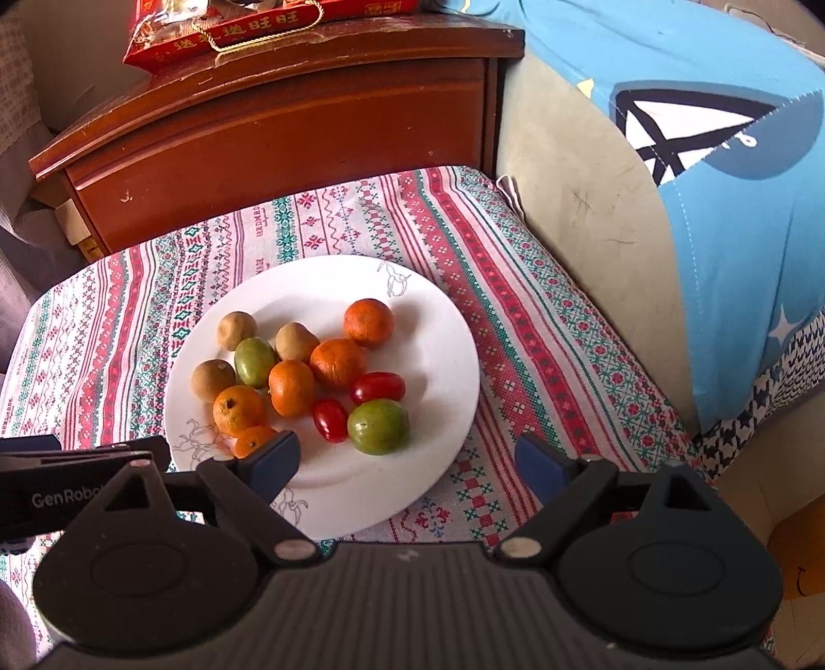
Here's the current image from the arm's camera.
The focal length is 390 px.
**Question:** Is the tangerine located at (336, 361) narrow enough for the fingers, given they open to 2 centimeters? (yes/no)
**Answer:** No

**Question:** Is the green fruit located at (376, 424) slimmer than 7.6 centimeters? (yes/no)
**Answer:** Yes

